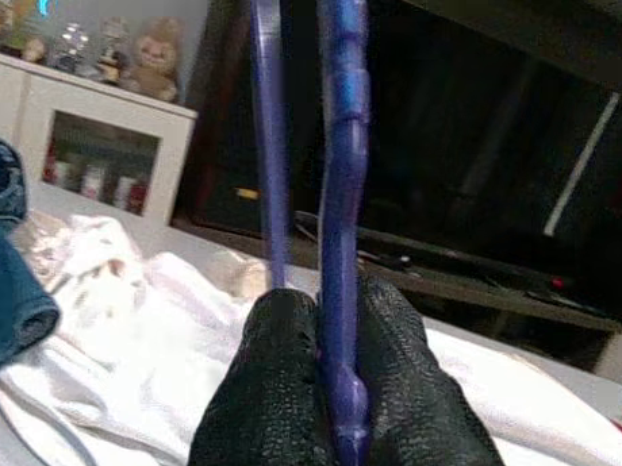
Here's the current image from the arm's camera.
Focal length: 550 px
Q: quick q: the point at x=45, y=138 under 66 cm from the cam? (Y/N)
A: N
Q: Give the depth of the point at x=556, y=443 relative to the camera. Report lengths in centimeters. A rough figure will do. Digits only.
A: 31
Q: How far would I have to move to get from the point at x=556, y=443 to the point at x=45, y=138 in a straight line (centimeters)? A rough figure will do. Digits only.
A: 114
